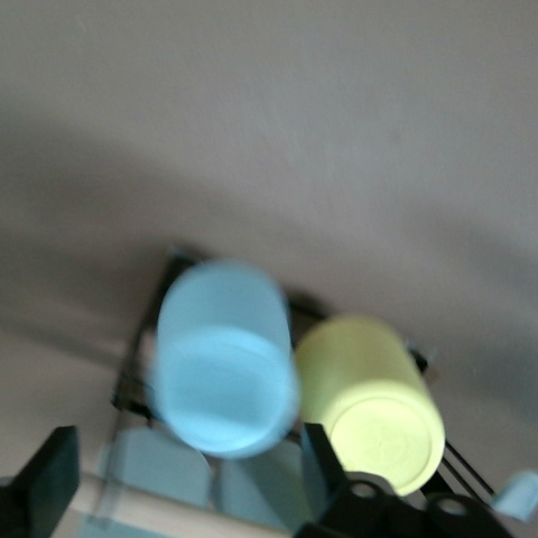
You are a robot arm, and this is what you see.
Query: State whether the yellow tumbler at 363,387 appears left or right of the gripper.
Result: right
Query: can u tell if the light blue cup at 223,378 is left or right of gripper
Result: right
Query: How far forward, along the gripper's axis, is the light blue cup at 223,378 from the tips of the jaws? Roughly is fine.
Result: 1 cm
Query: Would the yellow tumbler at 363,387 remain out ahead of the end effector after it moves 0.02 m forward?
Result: yes
